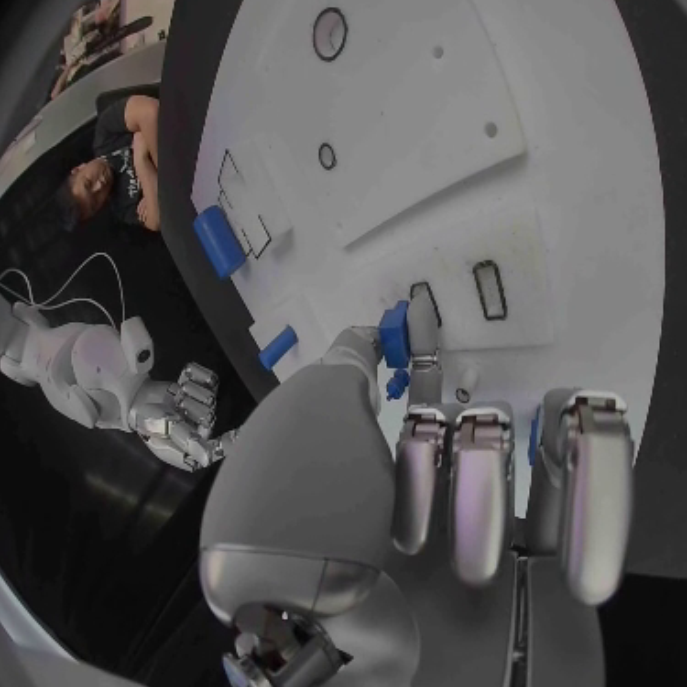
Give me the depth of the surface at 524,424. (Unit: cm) 12.4 cm
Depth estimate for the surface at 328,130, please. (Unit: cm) 11.9 cm
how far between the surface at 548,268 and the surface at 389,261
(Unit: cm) 8.3 cm
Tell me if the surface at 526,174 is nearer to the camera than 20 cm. yes
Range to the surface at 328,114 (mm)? 114 mm
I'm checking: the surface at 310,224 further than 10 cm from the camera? yes
